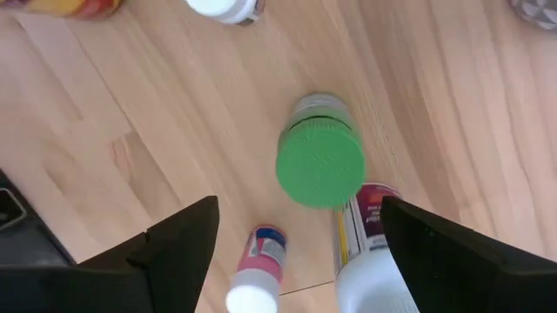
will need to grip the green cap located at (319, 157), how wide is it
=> Roughly 4.2 cm.
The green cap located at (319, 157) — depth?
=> Roughly 13.6 cm.
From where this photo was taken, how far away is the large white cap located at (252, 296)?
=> Roughly 20.0 cm.
